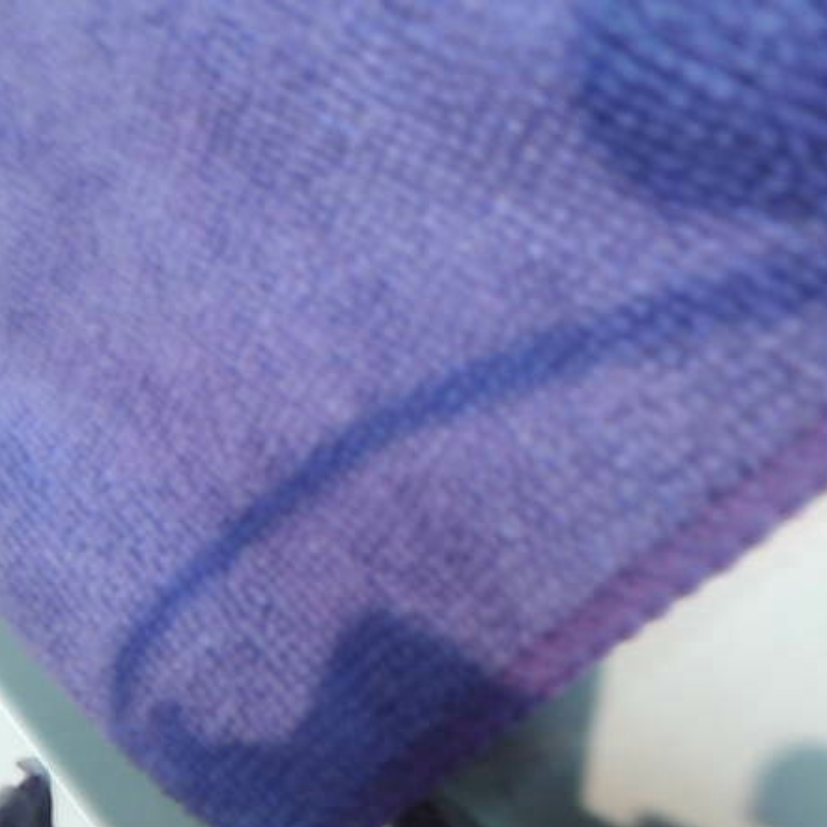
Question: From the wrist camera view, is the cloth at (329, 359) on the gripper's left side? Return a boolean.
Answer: False

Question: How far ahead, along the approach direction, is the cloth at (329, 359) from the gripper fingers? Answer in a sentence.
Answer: The approach depth from the fingertips to the cloth at (329, 359) is about 0.7 inches.

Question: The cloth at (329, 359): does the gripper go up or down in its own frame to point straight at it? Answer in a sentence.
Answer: In the end effector's frame, pointing straight at the cloth at (329, 359) requires the gripper to move up.

